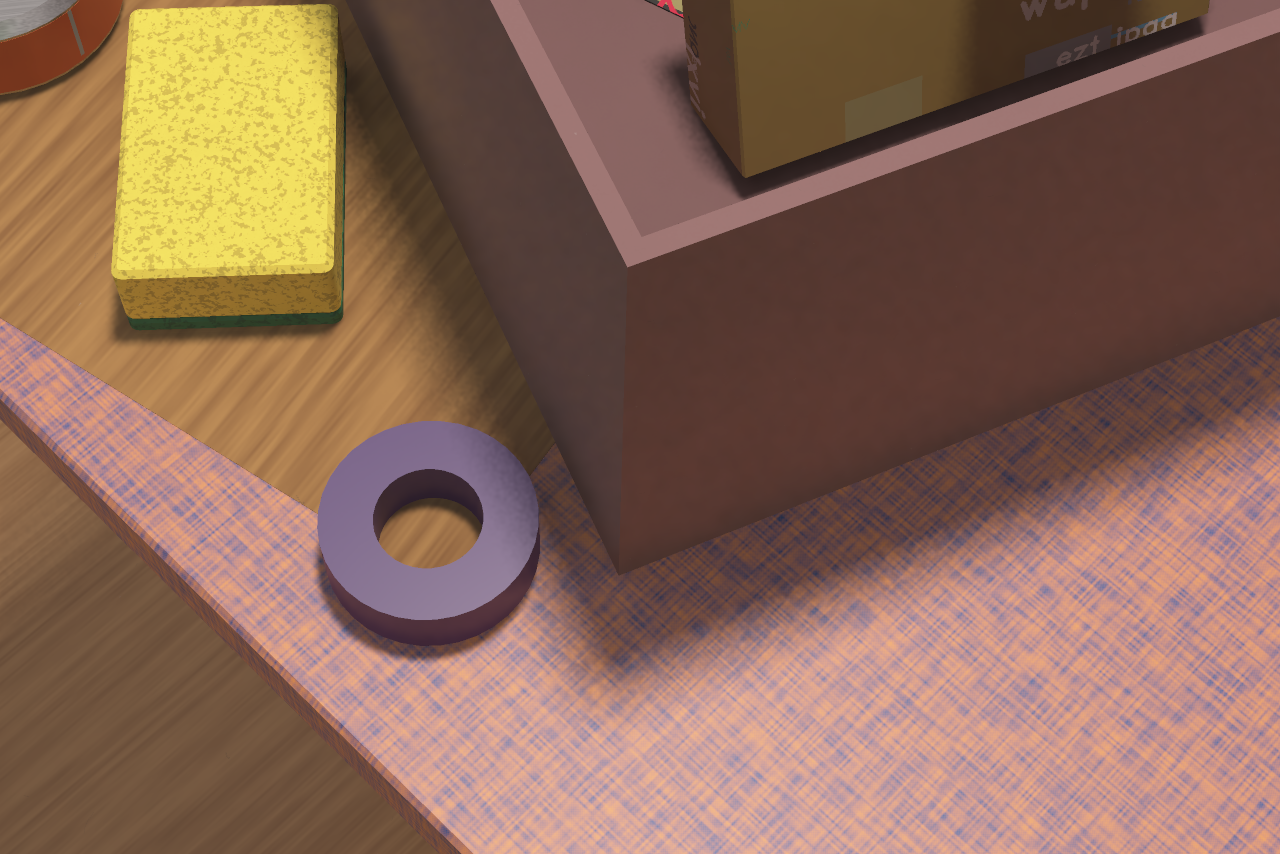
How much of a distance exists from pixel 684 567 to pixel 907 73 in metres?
0.176

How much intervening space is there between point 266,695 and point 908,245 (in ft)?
3.475

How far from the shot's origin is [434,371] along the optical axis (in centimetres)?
68.6

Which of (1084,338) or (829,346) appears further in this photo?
(1084,338)

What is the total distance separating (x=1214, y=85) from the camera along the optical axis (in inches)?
21.66

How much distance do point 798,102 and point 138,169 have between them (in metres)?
0.205

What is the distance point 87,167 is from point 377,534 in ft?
0.551

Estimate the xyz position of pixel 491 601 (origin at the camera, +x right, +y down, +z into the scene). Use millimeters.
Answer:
(-42, 50, 630)

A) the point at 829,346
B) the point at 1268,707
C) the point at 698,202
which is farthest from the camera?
the point at 698,202

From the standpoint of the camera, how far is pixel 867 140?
2.385 feet

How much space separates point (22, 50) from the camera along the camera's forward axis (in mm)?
712

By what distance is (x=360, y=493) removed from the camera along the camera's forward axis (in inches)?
25.36

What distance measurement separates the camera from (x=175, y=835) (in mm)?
1486

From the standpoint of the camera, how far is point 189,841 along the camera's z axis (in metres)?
1.484

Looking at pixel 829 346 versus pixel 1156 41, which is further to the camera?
pixel 1156 41

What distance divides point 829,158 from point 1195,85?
0.193 m

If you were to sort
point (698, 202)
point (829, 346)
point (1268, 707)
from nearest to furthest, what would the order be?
1. point (829, 346)
2. point (1268, 707)
3. point (698, 202)

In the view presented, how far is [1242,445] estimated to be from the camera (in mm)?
680

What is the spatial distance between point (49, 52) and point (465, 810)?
28.8cm

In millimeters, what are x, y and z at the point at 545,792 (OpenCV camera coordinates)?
(-27, 103, 623)

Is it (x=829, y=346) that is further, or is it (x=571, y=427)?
(x=571, y=427)

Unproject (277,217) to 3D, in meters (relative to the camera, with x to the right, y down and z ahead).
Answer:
(-0.110, -0.064, 0.672)

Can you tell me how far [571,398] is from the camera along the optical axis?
2.051 ft
